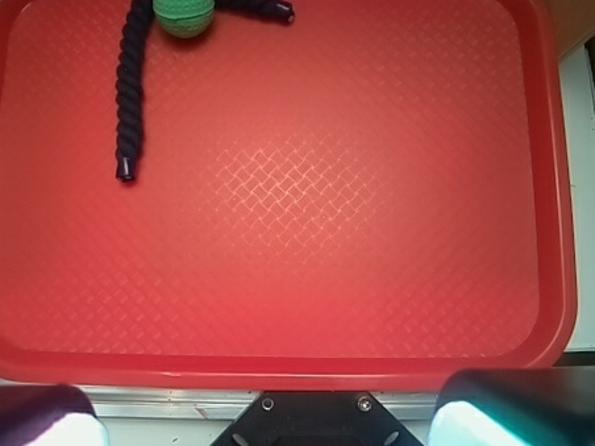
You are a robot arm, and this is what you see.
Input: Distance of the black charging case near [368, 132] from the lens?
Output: can't see any black charging case
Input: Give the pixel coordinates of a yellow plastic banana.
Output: not in frame
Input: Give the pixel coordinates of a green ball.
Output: [183, 3]
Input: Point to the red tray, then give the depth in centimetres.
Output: [275, 359], 28.5 centimetres
